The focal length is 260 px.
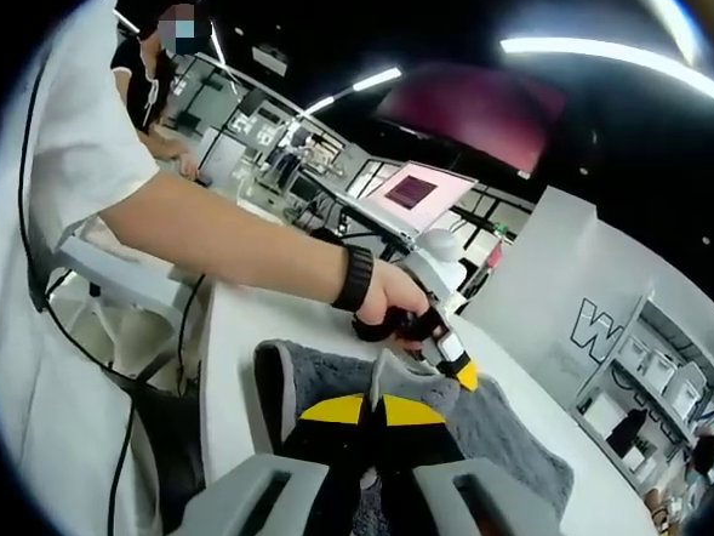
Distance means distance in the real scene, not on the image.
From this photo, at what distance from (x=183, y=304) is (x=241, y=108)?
3.263 meters

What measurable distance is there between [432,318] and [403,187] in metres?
0.632

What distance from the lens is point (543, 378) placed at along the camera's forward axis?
1900 millimetres

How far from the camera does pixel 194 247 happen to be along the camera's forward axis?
0.595 ft

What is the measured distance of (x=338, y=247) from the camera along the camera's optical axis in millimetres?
239

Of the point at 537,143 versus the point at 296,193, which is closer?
the point at 537,143

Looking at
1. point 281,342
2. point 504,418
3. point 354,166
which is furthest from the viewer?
point 354,166

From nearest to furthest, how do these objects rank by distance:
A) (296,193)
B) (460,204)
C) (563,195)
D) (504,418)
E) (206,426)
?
(206,426), (504,418), (563,195), (460,204), (296,193)

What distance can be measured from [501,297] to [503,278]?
22.7 centimetres

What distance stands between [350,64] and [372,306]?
14.251 ft

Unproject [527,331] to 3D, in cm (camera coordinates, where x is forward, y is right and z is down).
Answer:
(218.8, 178.4, 65.2)

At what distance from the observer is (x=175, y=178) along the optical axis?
0.571 feet

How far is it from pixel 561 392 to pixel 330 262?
2.780 meters

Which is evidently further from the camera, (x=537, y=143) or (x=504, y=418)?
(x=537, y=143)

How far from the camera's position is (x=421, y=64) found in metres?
0.766

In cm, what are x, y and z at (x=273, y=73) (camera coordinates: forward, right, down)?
(422.7, -189.6, -431.9)

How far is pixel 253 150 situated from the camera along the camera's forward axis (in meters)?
5.457

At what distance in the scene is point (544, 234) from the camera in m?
2.309

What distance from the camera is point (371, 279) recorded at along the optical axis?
234mm

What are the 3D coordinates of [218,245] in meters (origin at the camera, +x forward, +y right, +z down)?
(0.189, -0.114, -0.019)

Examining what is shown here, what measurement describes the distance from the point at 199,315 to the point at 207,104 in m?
6.763

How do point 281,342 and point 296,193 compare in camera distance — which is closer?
point 281,342

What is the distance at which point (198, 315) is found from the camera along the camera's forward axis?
308 mm
